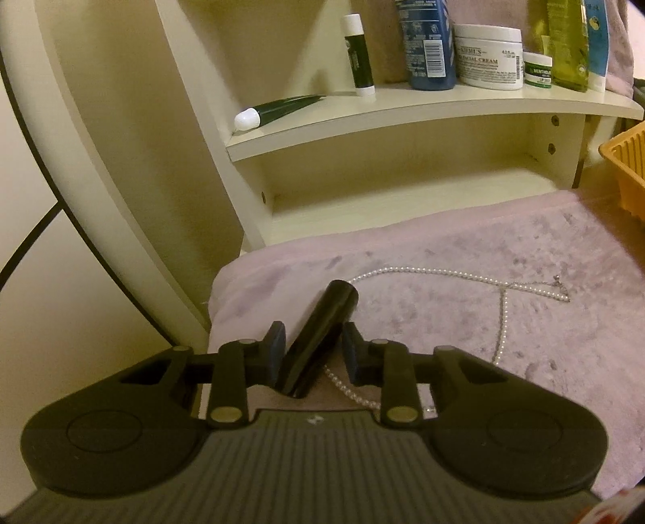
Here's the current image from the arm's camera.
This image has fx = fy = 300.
Between the surface at column 356, row 399 and the surface at column 220, row 80, the object deeper in the scene is the surface at column 220, row 80.
Judging by eye, the surface at column 519, row 210 is 213 millimeters from the camera.
A straight line from the surface at column 351, row 121 to the surface at column 220, row 80 would be 107 millimeters long.
